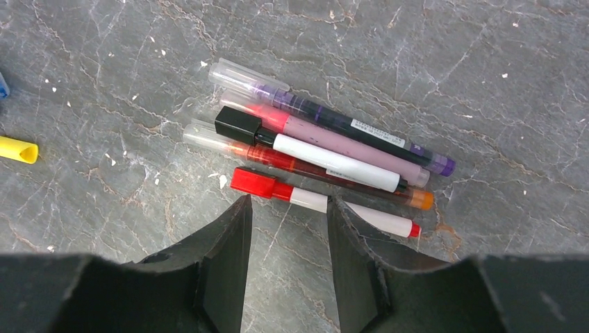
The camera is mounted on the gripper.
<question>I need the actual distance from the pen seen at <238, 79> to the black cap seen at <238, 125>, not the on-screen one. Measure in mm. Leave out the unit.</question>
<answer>31</answer>
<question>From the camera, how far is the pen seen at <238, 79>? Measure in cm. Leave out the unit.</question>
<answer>17.1</answer>
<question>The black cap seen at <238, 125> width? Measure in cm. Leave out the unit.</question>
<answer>1.6</answer>
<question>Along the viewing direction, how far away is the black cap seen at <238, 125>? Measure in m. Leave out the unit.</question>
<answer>0.158</answer>
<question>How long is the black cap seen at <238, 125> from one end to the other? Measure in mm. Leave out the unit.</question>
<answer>23</answer>
